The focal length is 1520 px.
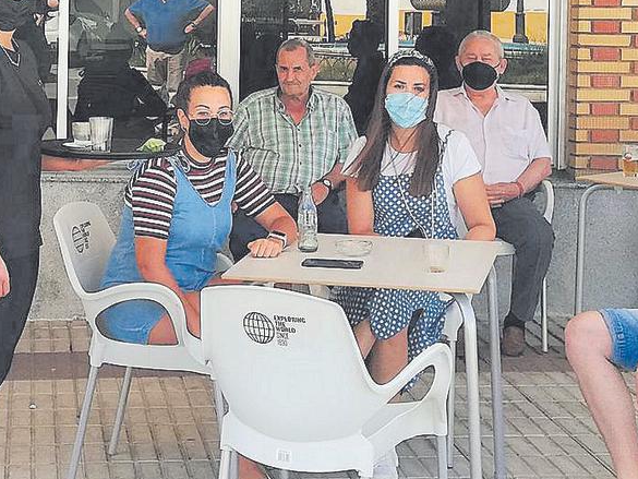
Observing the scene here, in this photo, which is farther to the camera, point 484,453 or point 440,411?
point 484,453

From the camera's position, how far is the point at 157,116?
25.6 feet

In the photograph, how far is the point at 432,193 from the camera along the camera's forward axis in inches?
201

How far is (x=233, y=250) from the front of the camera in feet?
22.3

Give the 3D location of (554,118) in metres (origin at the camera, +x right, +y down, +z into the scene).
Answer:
(1.26, -0.65, 8.10)

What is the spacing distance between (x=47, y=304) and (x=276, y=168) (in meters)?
1.49

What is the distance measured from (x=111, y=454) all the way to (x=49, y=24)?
315 cm

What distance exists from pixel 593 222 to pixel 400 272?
3752 mm

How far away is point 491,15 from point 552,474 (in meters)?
3.47

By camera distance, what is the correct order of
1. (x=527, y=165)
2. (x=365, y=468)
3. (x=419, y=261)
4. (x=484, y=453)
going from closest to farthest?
(x=365, y=468), (x=419, y=261), (x=484, y=453), (x=527, y=165)

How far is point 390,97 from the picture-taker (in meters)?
5.06

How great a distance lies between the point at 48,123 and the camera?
4.00 m

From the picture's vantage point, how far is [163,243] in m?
4.83

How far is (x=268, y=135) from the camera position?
707cm

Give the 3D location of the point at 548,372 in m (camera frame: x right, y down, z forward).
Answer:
(1.00, 0.58, 6.66)

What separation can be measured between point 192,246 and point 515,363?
7.70ft

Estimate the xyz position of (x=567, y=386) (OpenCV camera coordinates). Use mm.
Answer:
(1044, 618, 6398)

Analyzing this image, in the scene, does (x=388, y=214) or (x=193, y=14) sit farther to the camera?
(x=193, y=14)

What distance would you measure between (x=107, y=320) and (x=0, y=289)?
109 cm

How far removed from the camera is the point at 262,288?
3.52 metres

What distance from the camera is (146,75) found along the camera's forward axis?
7.79m

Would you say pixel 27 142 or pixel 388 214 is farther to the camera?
pixel 388 214

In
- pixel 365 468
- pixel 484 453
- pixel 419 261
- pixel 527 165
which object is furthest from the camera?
pixel 527 165
